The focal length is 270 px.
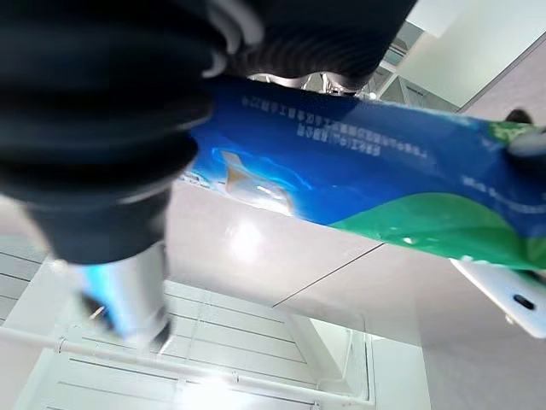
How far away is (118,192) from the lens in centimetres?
5.9

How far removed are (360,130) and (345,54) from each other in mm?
25

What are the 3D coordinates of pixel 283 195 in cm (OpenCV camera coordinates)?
(1.0, -0.9, 11.0)

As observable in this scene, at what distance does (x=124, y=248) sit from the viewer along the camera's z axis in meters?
0.078

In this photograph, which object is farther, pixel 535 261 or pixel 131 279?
pixel 535 261

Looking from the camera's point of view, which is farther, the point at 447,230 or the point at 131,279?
the point at 447,230

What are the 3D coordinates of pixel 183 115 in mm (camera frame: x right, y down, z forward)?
(-19, -26, 68)

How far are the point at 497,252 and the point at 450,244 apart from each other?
0.062 feet

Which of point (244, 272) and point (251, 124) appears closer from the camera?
point (251, 124)

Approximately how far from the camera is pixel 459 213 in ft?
0.360

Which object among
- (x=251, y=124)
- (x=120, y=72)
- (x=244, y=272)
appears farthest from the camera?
(x=244, y=272)

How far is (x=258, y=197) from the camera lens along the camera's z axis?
0.401ft

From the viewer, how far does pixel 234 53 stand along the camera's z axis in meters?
0.082

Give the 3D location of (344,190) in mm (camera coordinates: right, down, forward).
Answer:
(32, -11, 102)

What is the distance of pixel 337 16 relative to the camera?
7.3 centimetres

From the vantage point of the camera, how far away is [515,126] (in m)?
0.104

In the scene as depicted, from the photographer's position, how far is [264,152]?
10.0 cm

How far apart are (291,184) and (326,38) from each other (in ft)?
0.154

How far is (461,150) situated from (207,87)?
0.100m

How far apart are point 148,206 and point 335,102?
0.235 feet

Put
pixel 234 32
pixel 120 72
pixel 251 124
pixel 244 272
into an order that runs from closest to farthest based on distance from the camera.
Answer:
pixel 120 72
pixel 234 32
pixel 251 124
pixel 244 272

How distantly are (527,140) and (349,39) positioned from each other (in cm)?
7.9

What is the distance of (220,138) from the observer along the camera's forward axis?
102 mm
